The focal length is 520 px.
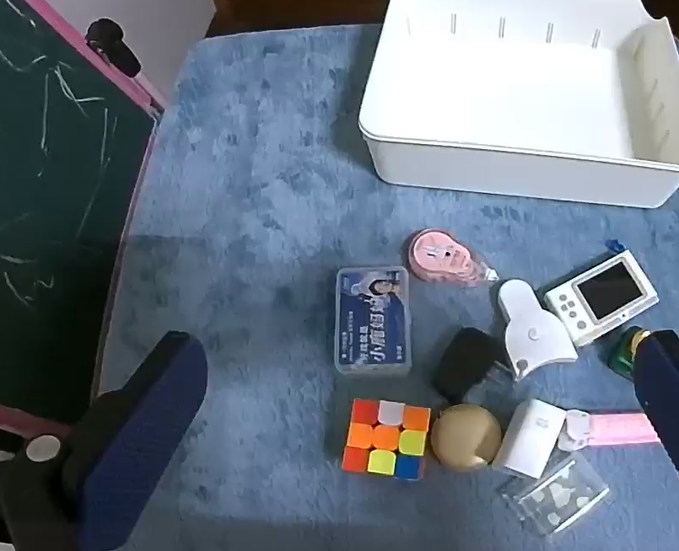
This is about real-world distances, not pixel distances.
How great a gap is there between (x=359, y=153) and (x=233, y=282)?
0.176 metres

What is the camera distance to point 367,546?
0.360m

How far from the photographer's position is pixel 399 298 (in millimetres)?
402

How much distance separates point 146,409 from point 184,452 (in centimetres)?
35.7

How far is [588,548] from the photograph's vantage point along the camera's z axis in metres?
0.327

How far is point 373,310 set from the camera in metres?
0.402

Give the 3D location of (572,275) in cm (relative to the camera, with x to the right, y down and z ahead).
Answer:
(19.9, 0.5, 41.7)

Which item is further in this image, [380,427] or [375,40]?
[375,40]

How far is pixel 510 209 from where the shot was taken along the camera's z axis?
1.480 ft

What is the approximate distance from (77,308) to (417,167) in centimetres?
44.6

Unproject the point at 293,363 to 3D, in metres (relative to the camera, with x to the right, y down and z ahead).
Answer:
(-0.039, 0.074, 0.428)

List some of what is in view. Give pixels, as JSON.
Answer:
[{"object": "clear plastic packet", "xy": [555, 495]}]

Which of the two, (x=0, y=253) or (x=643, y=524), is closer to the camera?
(x=643, y=524)

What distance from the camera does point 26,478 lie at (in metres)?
0.070

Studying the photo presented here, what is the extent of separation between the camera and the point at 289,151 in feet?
1.687

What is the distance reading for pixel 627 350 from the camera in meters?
0.357

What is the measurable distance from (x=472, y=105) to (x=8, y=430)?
2.028 ft

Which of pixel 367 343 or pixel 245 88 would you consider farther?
pixel 245 88
